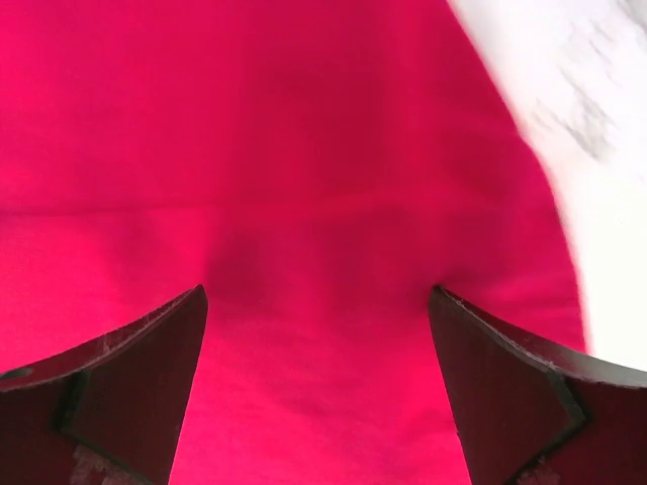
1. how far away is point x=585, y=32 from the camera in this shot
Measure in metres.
About 0.120 m.
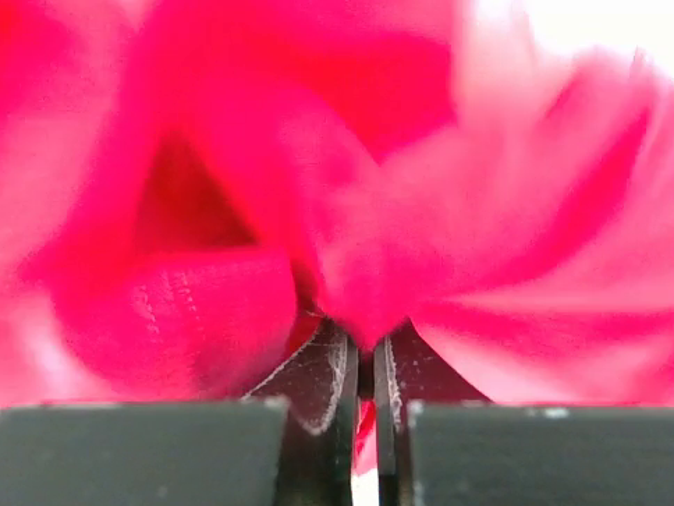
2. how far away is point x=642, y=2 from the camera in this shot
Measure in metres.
About 0.144 m.
